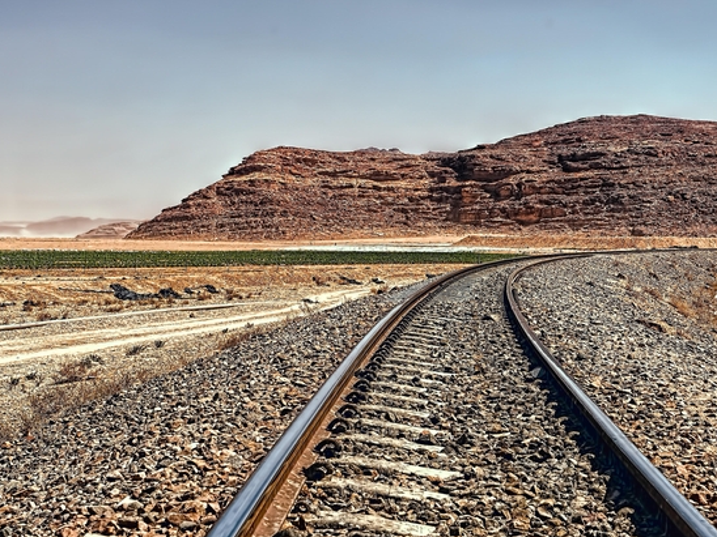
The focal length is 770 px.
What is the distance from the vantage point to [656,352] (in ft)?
35.2

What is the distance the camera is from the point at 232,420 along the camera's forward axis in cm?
705

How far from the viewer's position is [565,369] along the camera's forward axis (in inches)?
349

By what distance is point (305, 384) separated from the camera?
8465mm

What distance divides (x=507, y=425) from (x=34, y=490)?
11.7ft

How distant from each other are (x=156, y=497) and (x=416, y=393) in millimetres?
3190

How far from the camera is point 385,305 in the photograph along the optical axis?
55.8 ft

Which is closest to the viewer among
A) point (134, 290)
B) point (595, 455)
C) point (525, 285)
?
point (595, 455)

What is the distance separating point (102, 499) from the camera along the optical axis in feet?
16.8

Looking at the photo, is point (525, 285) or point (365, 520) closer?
point (365, 520)

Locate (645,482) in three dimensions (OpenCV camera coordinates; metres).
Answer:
(1.78, 1.34, 4.55)

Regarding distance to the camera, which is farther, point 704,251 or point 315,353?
point 704,251

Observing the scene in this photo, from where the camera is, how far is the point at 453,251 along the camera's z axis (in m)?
70.6

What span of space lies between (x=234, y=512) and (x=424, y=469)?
5.13 feet

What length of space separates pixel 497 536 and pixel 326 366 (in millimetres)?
5301

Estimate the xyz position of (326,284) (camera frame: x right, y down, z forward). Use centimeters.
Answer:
(-124, 68, 3334)

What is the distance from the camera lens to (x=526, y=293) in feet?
61.0

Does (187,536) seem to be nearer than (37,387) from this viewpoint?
Yes

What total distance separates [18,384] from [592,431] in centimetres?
984

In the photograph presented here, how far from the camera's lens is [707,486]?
16.2 ft

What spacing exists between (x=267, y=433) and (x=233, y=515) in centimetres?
233

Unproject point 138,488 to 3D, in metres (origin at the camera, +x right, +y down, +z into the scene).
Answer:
(-1.39, 1.43, 5.27)

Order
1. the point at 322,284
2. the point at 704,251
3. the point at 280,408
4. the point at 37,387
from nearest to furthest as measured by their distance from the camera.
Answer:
the point at 280,408 < the point at 37,387 < the point at 322,284 < the point at 704,251
